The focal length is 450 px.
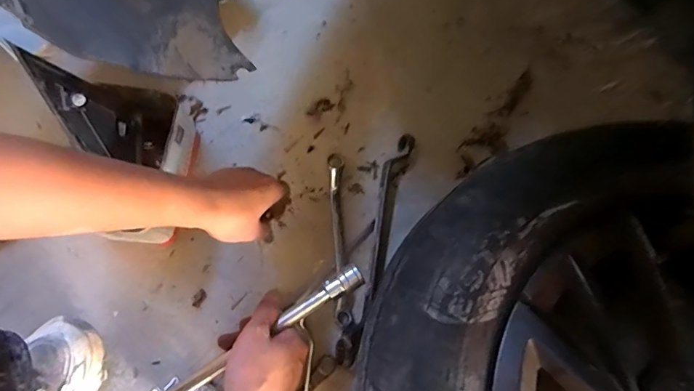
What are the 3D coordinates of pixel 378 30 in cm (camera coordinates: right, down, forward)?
(4.8, -25.1, 68.0)

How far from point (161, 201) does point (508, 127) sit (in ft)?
1.621

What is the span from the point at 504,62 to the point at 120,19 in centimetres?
54.9

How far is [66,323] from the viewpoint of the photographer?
490 mm

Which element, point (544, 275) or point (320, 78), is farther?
point (320, 78)

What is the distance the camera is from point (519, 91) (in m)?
0.666

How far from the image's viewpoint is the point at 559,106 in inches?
26.05

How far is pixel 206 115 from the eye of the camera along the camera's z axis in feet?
2.016

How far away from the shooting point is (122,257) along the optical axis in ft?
1.845

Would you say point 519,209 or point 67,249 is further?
point 67,249

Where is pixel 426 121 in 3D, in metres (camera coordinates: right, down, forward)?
(0.112, -0.107, 0.645)

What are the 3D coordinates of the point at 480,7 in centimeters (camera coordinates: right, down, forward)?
(20.9, -29.6, 71.1)

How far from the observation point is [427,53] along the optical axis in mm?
676

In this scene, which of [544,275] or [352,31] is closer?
[544,275]

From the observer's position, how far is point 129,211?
314 millimetres

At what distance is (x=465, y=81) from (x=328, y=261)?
332mm

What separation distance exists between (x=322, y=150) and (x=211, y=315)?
0.258m

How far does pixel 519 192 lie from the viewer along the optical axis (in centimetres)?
43.1

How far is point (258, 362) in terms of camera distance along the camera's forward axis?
0.395 metres

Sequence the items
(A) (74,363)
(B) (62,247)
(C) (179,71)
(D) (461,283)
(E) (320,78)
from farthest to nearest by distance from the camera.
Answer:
(E) (320,78) > (B) (62,247) > (A) (74,363) > (D) (461,283) > (C) (179,71)

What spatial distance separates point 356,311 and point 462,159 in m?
0.252

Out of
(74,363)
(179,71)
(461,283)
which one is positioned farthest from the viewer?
(74,363)

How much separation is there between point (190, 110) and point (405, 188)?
0.316 m
